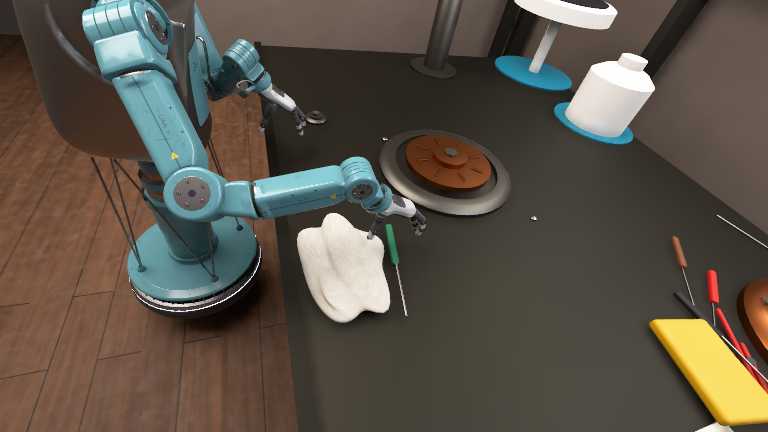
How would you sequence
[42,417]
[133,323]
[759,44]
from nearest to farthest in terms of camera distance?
[42,417], [133,323], [759,44]

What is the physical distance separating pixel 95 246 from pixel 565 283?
1912mm

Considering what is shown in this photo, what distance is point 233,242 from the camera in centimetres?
136.1

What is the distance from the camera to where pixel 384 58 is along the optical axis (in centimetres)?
173.2

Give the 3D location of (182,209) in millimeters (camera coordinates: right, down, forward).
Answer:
(-330, -11, 555)

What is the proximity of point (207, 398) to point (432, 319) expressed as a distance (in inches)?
38.10

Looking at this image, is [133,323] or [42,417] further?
[133,323]

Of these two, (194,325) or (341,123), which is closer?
(341,123)

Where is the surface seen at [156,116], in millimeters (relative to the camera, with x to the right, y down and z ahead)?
(-375, -164, 559)

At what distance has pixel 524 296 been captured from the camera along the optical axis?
0.817 m

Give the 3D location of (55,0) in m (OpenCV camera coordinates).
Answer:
(-0.554, -0.364, 0.572)

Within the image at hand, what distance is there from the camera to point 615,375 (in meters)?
0.710

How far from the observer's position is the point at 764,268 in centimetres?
103.6

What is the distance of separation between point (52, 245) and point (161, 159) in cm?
149.5

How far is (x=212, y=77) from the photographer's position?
1004 mm

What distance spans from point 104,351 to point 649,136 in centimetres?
294.7

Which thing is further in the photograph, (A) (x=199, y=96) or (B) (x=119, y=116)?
(A) (x=199, y=96)

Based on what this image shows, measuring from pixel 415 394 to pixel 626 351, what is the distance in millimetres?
501

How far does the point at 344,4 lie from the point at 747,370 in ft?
9.284

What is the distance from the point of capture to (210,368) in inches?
50.11

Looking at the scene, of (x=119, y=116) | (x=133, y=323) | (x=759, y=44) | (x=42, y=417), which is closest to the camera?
(x=119, y=116)

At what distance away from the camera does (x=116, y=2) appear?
0.553 m

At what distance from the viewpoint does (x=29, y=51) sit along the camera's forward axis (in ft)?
2.042
